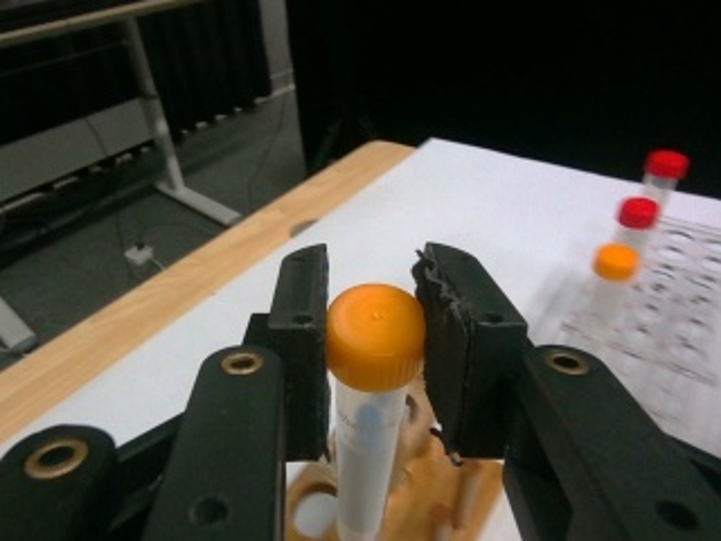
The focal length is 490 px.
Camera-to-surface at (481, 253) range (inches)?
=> 18.8
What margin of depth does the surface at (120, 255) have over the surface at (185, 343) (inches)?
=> 46.7
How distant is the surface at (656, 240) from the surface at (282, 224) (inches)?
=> 14.5
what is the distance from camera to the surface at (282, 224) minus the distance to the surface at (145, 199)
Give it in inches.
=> -50.9
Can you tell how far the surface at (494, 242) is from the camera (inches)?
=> 19.2
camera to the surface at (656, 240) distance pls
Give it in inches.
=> 14.2
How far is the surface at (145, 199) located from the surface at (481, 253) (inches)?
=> 67.0
